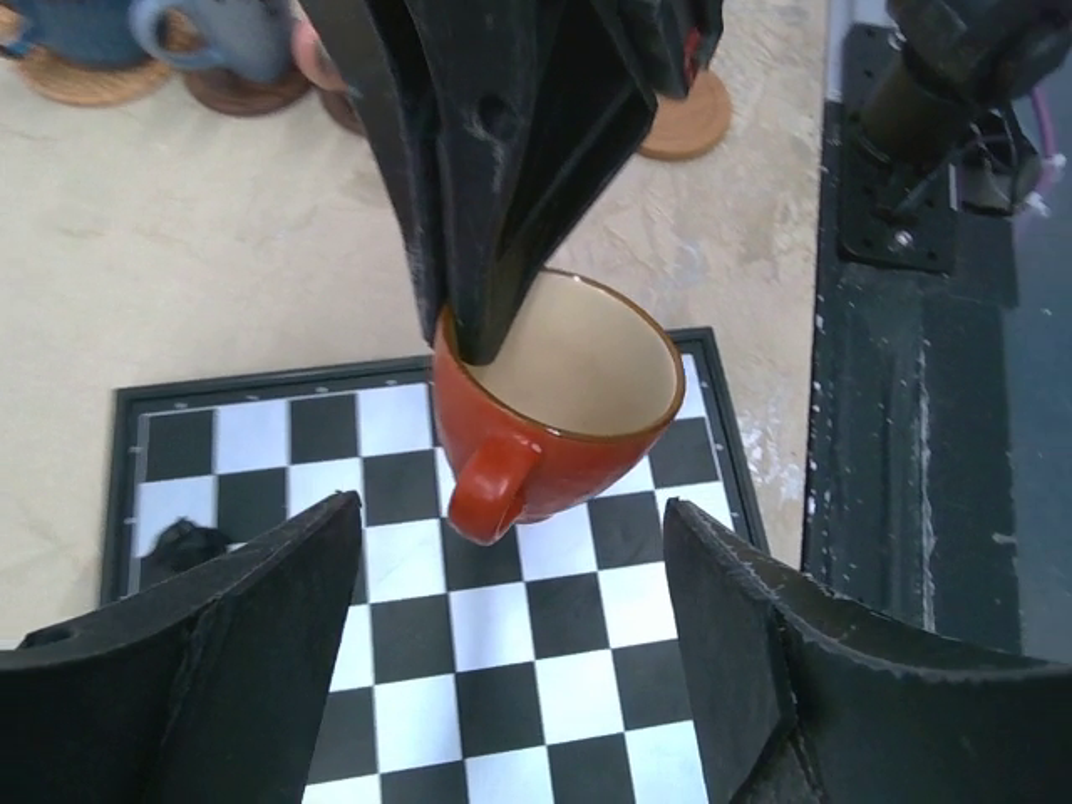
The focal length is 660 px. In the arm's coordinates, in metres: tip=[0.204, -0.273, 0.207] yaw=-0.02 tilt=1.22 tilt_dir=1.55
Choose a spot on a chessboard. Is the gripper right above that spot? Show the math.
Chessboard: at (508, 670)
Going straight down, the gripper lands at: (510, 515)
Gap right in the picture ≈ -0.005 m
Gap up in the picture ≈ -0.033 m
Picture right, in the arm's axes = (cos(yaw), sin(yaw)) = (cos(-0.02), sin(-0.02)) = (1.000, -0.020)
Picture up, in the arm's axes = (-sin(yaw), cos(yaw)) = (0.020, 1.000)
Move = gap right × picture right + gap up × picture up = -0.005 × (1.000, -0.020) + (-0.033) × (0.020, 1.000) = (-0.006, -0.033) m
Target = tip + move = (0.204, -0.273) + (-0.006, -0.033) = (0.198, -0.306) m
Length of the move = √((-0.006)² + (-0.033)²) = 0.034 m
Lined up (within 0.02 m)? 0.034 ≥ 0.02, so no
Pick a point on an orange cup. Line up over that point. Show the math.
Orange cup: at (541, 426)
Going straight down, the gripper lands at: (510, 515)
Gap right in the picture ≈ 0.007 m
Gap up in the picture ≈ 0.018 m
Picture right, in the arm's axes = (cos(yaw), sin(yaw)) = (cos(-0.02), sin(-0.02)) = (1.000, -0.020)
Picture up, in the arm's axes = (-sin(yaw), cos(yaw)) = (0.020, 1.000)
Move = gap right × picture right + gap up × picture up = 0.007 × (1.000, -0.020) + 0.018 × (0.020, 1.000) = (0.007, 0.018) m
Target = tip + move = (0.204, -0.273) + (0.007, 0.018) = (0.211, -0.255) m
Length of the move = √(0.007² + 0.018²) = 0.019 m
Already lined up (within 0.02 m)? 0.019 < 0.02, so yes
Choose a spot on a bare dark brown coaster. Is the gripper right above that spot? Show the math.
Bare dark brown coaster: at (221, 91)
Going straight down, the gripper lands at: (510, 515)
Gap right in the picture ≈ -0.198 m
Gap up in the picture ≈ 0.310 m
Picture right, in the arm's axes = (cos(yaw), sin(yaw)) = (cos(-0.02), sin(-0.02)) = (1.000, -0.020)
Picture up, in the arm's axes = (-sin(yaw), cos(yaw)) = (0.020, 1.000)
Move = gap right × picture right + gap up × picture up = -0.198 × (1.000, -0.020) + 0.310 × (0.020, 1.000) = (-0.192, 0.314) m
Target = tip + move = (0.204, -0.273) + (-0.192, 0.314) = (0.012, 0.041) m
Length of the move = √((-0.192)² + 0.314²) = 0.368 m
Lined up (within 0.02 m)? 0.368 ≥ 0.02, so no
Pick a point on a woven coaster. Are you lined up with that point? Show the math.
Woven coaster: at (690, 126)
Going straight down, the gripper lands at: (510, 515)
Gap right in the picture ≈ 0.106 m
Gap up in the picture ≈ 0.300 m
Picture right, in the arm's axes = (cos(yaw), sin(yaw)) = (cos(-0.02), sin(-0.02)) = (1.000, -0.020)
Picture up, in the arm's axes = (-sin(yaw), cos(yaw)) = (0.020, 1.000)
Move = gap right × picture right + gap up × picture up = 0.106 × (1.000, -0.020) + 0.300 × (0.020, 1.000) = (0.112, 0.298) m
Target = tip + move = (0.204, -0.273) + (0.112, 0.298) = (0.316, 0.025) m
Length of the move = √(0.112² + 0.298²) = 0.318 m
Lined up (within 0.02 m)? 0.318 ≥ 0.02, so no
